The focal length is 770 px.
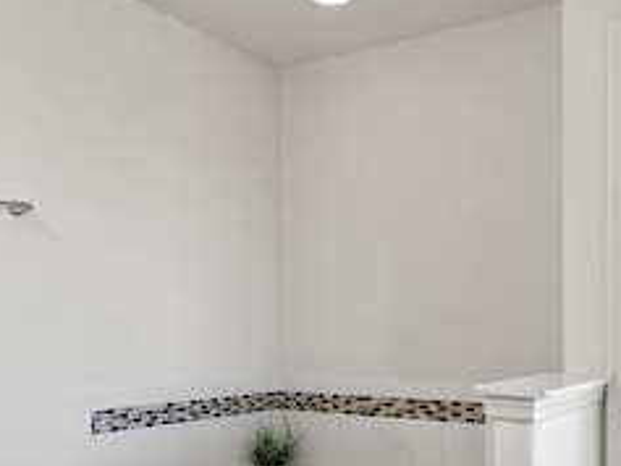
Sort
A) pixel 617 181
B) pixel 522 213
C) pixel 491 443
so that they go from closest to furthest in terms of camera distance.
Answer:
pixel 491 443, pixel 617 181, pixel 522 213

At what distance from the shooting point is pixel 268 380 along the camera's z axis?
3.36m

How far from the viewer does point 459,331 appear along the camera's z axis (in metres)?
2.93

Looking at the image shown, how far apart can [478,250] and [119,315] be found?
1.36 metres

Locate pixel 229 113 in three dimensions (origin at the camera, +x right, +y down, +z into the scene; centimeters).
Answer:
(-33, -48, 332)

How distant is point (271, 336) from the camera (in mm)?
3423

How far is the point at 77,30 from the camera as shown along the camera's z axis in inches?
106

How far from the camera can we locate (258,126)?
3.47 m

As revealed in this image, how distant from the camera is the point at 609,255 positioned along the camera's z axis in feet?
7.04

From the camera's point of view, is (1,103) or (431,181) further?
(431,181)

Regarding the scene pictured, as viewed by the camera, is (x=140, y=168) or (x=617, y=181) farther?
(x=140, y=168)

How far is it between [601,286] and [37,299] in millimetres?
1721

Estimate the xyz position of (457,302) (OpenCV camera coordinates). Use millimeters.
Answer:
(580, 281, 2958)

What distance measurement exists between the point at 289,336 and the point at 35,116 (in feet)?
4.69

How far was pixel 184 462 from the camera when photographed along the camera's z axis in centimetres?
289

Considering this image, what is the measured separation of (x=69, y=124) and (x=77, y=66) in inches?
7.9

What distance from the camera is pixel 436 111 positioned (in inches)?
122

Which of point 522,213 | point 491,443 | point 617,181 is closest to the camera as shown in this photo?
point 491,443

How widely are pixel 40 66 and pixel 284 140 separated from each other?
48.7 inches

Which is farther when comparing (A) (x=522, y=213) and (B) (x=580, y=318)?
(A) (x=522, y=213)

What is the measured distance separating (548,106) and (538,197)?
33 cm

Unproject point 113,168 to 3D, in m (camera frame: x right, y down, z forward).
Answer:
(-0.68, -0.21, 2.78)

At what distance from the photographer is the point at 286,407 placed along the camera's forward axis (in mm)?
3342
